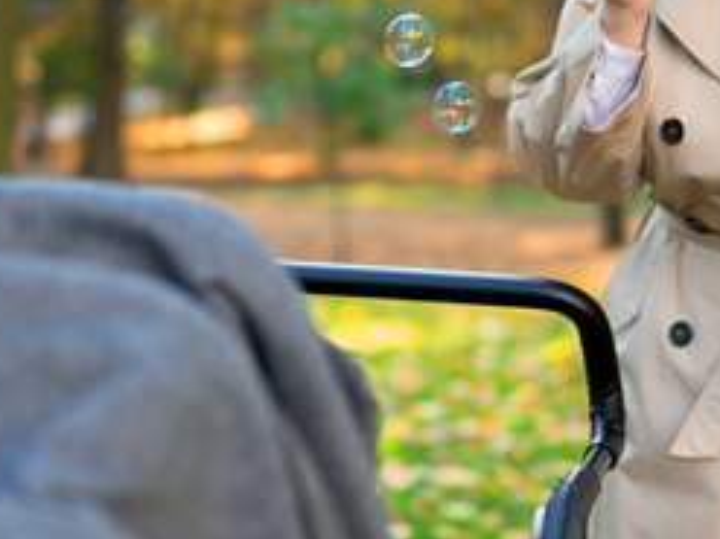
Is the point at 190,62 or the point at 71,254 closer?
the point at 71,254

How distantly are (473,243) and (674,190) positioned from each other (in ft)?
68.7

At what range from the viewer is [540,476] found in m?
7.87

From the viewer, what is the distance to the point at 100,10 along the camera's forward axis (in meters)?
27.1

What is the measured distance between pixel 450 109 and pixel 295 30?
19.3 meters

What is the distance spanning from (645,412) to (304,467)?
1.04 meters

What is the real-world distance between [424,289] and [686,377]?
1.29 ft

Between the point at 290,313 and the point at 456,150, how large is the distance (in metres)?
36.7

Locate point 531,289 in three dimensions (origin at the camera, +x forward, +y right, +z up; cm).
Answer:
(223, 21, -2)

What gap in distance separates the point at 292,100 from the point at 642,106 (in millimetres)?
26520

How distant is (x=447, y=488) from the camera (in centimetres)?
749

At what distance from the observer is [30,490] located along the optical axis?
136 centimetres

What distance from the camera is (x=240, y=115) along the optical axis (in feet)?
143

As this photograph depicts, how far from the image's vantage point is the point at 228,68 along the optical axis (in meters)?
41.5

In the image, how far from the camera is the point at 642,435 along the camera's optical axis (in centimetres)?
250

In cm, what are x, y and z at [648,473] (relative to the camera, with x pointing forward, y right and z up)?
(250, 39, -28)

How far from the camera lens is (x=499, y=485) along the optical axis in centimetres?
758

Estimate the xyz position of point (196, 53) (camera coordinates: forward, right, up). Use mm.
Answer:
(37155, -3372, 4455)

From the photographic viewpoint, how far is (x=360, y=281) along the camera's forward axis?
236 centimetres
